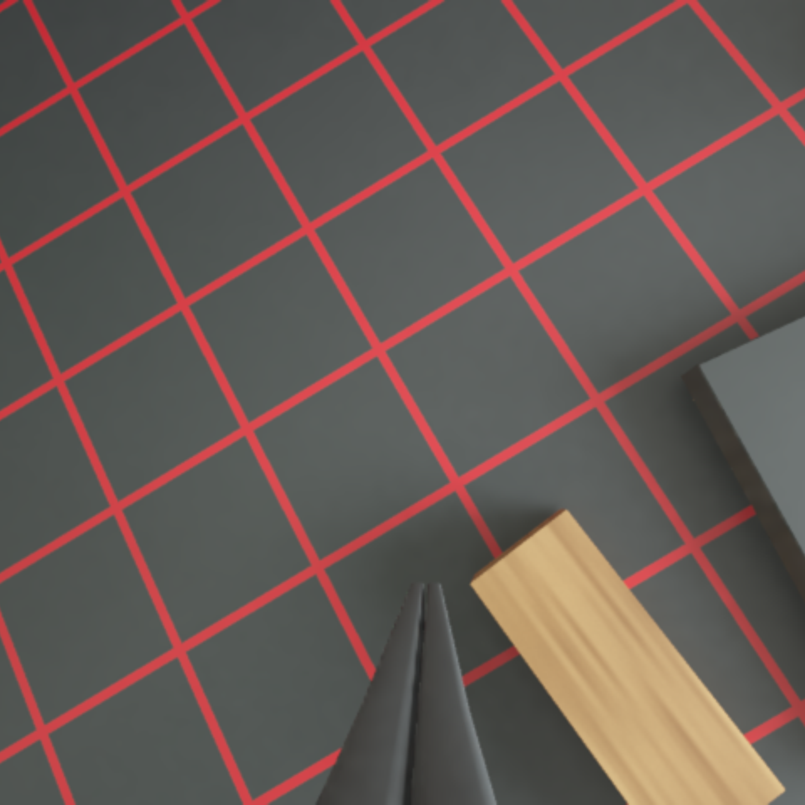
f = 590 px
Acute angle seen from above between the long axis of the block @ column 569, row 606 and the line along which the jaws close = 53 deg
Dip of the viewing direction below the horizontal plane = 76 deg
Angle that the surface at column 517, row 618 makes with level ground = 0 deg
